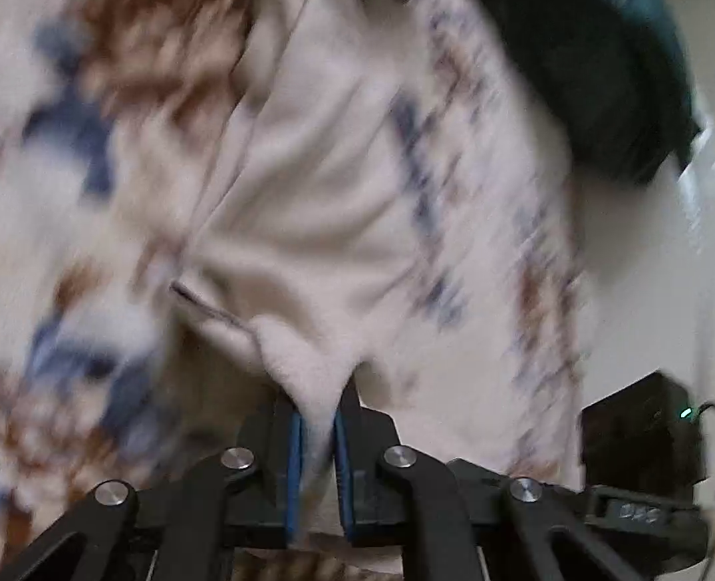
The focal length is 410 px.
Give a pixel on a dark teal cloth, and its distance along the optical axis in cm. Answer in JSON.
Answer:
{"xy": [575, 36], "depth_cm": 55.6}

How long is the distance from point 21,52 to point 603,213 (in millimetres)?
1078

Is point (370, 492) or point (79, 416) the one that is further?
point (79, 416)

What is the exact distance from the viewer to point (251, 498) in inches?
2.67

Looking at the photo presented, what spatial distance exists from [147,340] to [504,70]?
69.0cm

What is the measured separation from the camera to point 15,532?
0.119m

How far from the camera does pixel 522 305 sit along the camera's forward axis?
1.838 feet

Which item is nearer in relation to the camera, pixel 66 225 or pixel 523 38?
pixel 66 225

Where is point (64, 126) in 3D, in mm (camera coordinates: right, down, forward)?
(-144, -81, 152)

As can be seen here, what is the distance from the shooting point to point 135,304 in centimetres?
18.3

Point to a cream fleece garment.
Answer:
(322,192)

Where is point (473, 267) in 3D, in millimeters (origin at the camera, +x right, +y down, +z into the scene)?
(132, -24, 449)

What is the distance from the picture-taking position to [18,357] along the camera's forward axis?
13.6 cm

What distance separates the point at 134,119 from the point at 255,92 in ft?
0.270

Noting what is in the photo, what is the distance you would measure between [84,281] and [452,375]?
13.51 inches

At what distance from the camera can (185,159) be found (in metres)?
0.207

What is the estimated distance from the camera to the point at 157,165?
19.4cm

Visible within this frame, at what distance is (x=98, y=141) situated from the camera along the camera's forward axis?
168mm

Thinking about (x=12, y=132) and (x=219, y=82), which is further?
(x=219, y=82)
